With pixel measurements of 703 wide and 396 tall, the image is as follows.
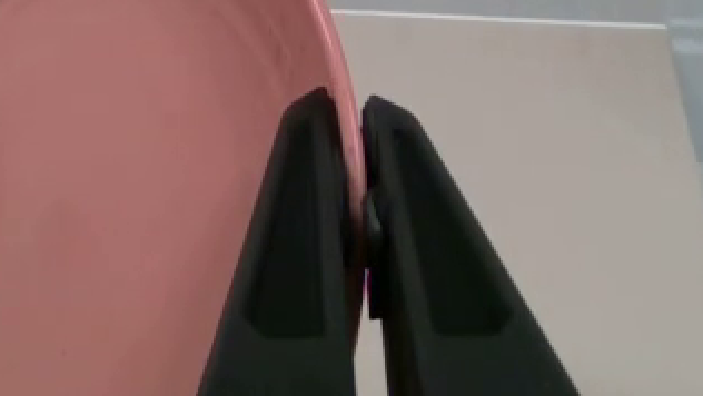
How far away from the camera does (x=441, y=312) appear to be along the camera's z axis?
0.08 m

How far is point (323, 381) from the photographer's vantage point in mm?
73

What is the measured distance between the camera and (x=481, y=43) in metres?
0.65

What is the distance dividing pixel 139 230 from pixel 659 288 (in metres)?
0.35

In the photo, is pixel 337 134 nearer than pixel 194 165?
Yes

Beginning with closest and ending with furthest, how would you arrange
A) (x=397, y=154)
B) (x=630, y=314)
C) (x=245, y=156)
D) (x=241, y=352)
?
(x=241, y=352) < (x=397, y=154) < (x=245, y=156) < (x=630, y=314)

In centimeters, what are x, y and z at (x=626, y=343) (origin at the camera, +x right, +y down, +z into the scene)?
(14.3, 7.6, 39.8)

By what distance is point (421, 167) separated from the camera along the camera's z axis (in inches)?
4.03

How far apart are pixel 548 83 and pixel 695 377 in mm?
286

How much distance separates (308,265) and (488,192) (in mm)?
423

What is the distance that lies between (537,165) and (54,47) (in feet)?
1.34

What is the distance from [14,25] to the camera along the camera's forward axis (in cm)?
16.3

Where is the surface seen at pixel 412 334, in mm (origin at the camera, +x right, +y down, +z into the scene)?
(6, 15, 80)

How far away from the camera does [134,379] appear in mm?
150

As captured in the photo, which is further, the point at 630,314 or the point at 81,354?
the point at 630,314

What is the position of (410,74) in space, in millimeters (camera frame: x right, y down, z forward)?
(48, -105, 619)

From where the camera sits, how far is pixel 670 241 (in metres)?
0.46

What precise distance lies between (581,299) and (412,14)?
0.37 m

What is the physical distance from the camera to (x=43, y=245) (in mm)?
163

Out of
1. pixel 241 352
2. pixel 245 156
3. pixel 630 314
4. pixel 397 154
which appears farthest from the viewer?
pixel 630 314

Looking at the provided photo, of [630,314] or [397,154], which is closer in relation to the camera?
[397,154]

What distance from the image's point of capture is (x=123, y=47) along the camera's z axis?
0.15 meters

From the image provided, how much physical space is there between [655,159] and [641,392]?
0.649ft
